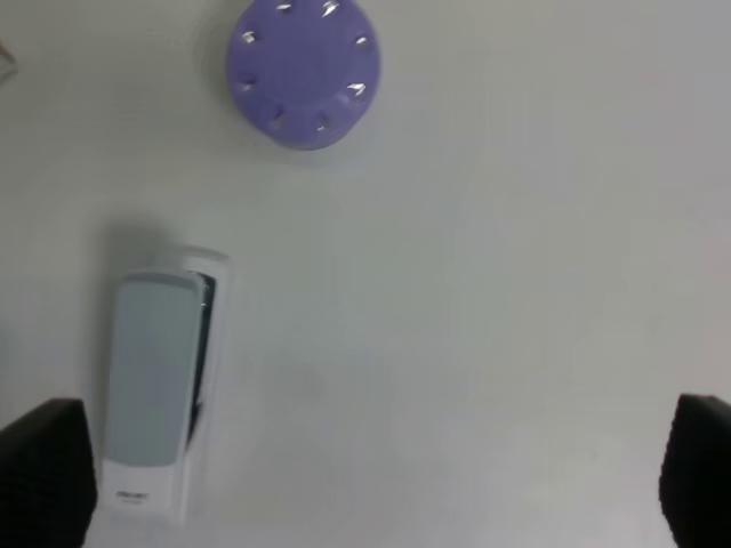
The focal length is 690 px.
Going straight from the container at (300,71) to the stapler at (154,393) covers 16.8 cm.
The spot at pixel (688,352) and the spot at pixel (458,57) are 21.8 cm apart.
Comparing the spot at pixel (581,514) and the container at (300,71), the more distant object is the spot at pixel (581,514).
